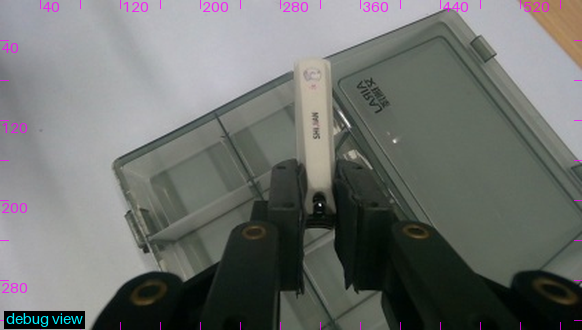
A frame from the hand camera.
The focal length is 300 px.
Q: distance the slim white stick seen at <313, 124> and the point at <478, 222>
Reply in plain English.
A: A straight line from the slim white stick seen at <313, 124> to the point at <478, 222> would be 0.174 m long.
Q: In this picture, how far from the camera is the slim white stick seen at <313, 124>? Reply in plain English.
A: The range from the camera to the slim white stick seen at <313, 124> is 0.098 m.
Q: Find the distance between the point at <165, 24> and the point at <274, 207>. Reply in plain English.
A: Measured in 3D, the distance from the point at <165, 24> to the point at <274, 207> is 0.221 m.
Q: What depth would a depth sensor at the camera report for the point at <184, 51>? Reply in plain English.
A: Seen from the camera, the point at <184, 51> lies at a depth of 0.230 m.
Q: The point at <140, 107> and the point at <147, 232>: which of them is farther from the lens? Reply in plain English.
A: From the camera's viewpoint, the farther of the point at <140, 107> and the point at <147, 232> is the point at <140, 107>.
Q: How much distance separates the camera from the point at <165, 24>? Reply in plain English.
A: The estimated depth of the point at <165, 24> from the camera is 0.235 m.
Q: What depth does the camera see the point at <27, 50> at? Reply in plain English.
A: The estimated depth of the point at <27, 50> from the camera is 0.224 m.
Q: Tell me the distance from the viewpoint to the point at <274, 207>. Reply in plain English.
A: The point at <274, 207> is at a depth of 0.078 m.
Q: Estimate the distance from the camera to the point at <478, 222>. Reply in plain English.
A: From where the picture was taken, the point at <478, 222> is about 0.208 m away.
